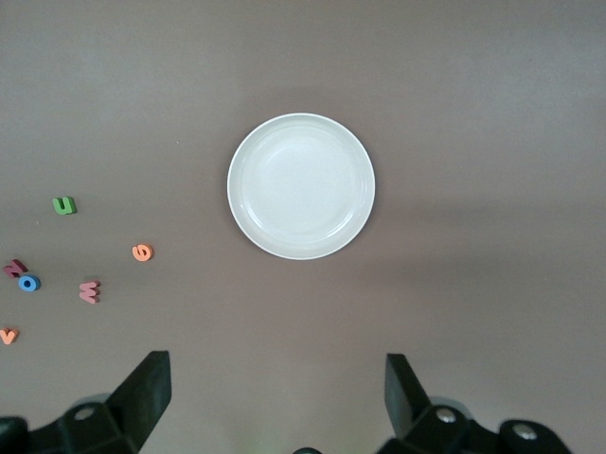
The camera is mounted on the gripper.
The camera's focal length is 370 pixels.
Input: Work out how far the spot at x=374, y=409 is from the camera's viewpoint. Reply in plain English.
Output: Somewhere near 61.7 cm.
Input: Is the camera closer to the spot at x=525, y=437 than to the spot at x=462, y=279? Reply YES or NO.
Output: YES
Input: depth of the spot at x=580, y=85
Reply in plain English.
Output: About 48.3 cm from the camera.
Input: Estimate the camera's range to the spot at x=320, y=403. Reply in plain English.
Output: I'd say 61.4 cm.
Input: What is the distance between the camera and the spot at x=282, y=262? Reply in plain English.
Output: Somewhere near 54.6 cm.
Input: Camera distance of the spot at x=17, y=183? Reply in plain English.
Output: I'd say 51.2 cm.
